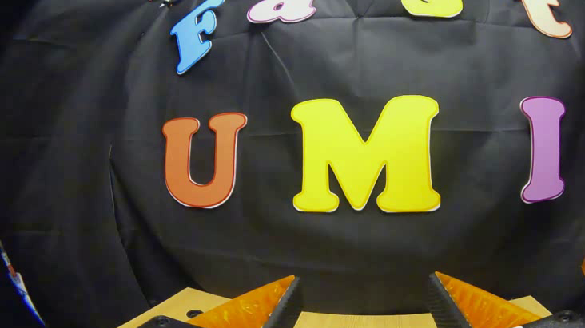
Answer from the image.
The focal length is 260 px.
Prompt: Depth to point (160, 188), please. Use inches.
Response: 29.9 inches

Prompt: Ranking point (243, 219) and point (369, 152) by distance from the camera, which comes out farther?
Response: point (243, 219)

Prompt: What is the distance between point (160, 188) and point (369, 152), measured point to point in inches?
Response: 25.9 inches

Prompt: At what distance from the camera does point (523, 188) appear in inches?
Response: 16.6 inches

